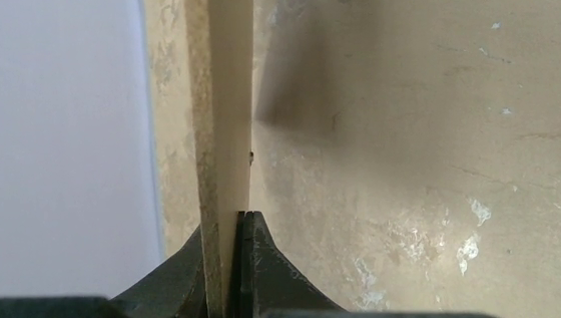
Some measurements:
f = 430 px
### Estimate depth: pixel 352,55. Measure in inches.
17.3 in

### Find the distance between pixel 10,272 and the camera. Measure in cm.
51.6 cm

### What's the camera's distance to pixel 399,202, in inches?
16.8 in

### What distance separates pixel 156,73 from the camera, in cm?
62.6 cm

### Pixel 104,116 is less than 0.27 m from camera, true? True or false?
false

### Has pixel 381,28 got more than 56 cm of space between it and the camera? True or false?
false

